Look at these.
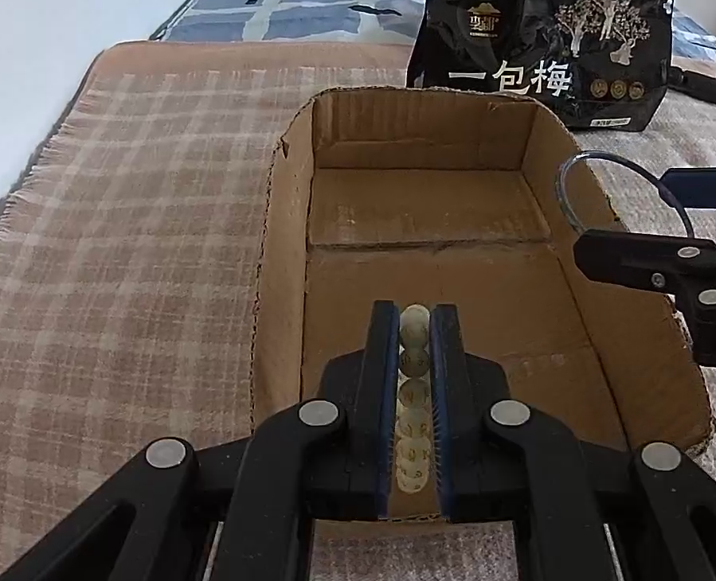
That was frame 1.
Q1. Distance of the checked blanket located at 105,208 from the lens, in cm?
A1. 31.9 cm.

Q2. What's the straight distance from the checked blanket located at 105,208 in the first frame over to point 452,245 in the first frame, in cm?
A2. Roughly 24.4 cm in a straight line.

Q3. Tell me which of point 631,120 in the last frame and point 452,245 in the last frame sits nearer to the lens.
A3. The nearer one is point 452,245 in the last frame.

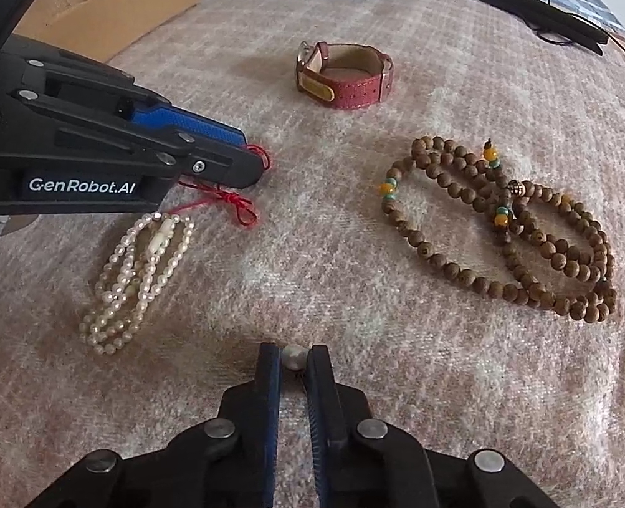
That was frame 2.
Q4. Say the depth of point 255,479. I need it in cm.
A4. 6.4 cm.

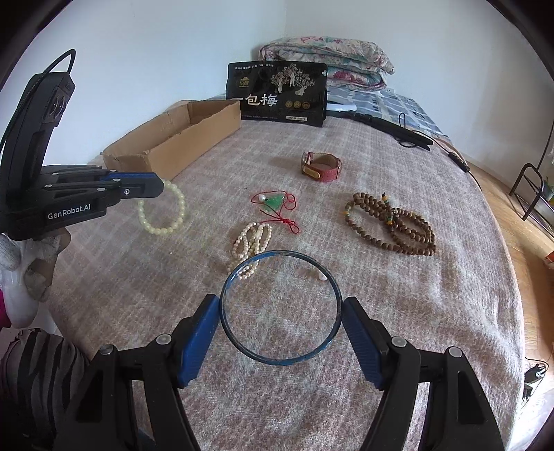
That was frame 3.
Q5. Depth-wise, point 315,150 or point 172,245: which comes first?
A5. Point 172,245, by the look of it.

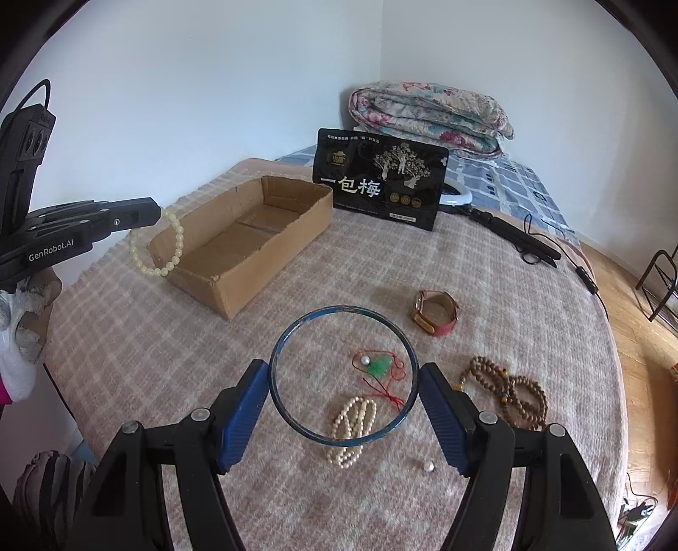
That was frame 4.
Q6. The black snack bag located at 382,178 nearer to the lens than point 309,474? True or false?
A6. False

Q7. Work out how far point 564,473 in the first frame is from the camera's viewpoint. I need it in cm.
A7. Roughly 7.1 cm from the viewpoint.

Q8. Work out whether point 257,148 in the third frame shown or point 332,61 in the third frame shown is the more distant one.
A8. I'd go with point 332,61 in the third frame shown.

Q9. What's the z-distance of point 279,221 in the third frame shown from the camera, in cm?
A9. About 22.9 cm from the camera.

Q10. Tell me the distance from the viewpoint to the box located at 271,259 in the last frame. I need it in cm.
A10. The camera is 30.6 cm from the box located at 271,259 in the last frame.

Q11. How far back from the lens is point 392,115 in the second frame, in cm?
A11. 20.0 cm from the camera.

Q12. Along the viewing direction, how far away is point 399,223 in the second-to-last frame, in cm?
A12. 21.1 cm, roughly.

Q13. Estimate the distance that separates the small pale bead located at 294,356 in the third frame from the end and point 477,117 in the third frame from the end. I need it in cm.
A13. 17.2 cm

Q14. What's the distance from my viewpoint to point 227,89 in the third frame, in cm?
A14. Maybe 41.0 cm.

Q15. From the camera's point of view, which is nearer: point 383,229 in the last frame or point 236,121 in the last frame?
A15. point 383,229 in the last frame

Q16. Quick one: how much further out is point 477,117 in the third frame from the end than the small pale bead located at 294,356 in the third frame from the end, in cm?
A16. Just about 7.6 cm.

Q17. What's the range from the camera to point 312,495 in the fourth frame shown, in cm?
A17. Roughly 16.3 cm from the viewpoint.

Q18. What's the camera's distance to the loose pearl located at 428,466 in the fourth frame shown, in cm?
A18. It's about 17.5 cm away.

